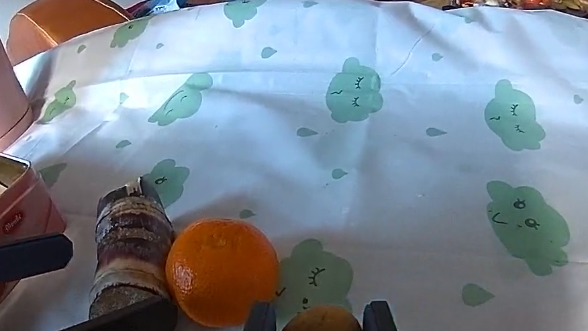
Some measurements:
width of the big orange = 4.5 cm
